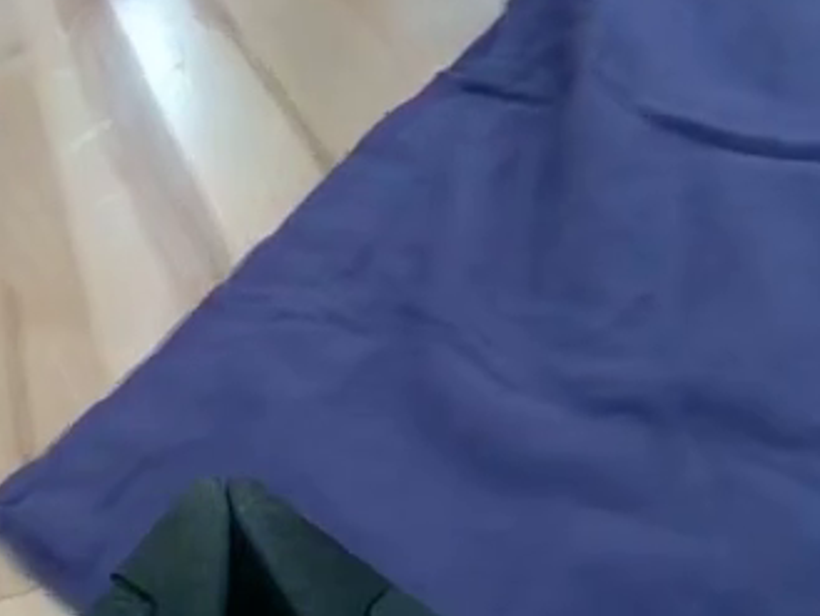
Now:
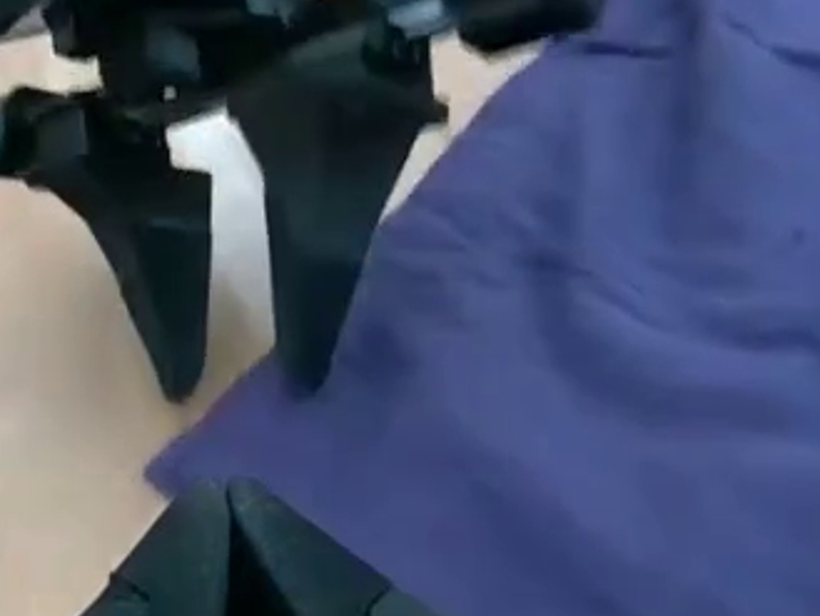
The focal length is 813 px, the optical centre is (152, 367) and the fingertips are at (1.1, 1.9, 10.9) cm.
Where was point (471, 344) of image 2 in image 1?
[323, 393]
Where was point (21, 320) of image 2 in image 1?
out of view
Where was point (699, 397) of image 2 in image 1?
[543, 467]
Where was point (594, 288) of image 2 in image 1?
[452, 341]
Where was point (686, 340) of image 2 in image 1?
[535, 405]
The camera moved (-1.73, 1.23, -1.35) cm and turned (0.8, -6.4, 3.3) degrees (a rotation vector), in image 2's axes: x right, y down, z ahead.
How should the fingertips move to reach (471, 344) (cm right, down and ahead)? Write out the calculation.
In image 1: (323, 393)
Lens distortion: small
Corrected for the turn = (323, 393) rotated by (-0.8, 6.4, -3.3) degrees = (422, 392)
Shift in x = 422 - 471 = -49 px
Pixels from centre = 422 - 152 = 270 px
Depth = (focal length * move right - pixels from centre * move ahead) / shift = (813 * (-1.73) - 270 * (-1.35)) / (-49) = (-1406.49 - (-364.5)) / (-49) = -1041.99 / (-49) = 21.3 cm
Right of the camera = (x - centre x) * depth / focal length = (471 - 152) * 21.3 / 813 = 8.4 cm
Down from the camera = (y - centre y) * depth / focal length = (344 - 367) * 21.3 / 813 = -0.6 cm
From the fingertips = (right, down, depth) - fingertips = (8.4, -0.6, 21.3) - (1.1, 1.9, 10.9) = (7.3, -2.5, 10.4) cm
Between the fingers? no
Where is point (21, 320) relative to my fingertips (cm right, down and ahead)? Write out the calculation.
In image 1: out of view, so can't triangulate
Estimated depth ≈ 28.8 cm
Right of the camera = (x - centre x) * depth / focal length = (21 - 152) * 28.8 / 813 = -4.6 cm
Down from the camera = (y - centre y) * depth / focal length = (320 - 367) * 28.8 / 813 = -1.7 cm
From the fingertips = (right, down, depth) - fingertips = (-4.6, -1.7, 28.8) - (1.1, 1.9, 10.9) = (-5.7, -3.6, 17.9) cm
Between the fingers? no
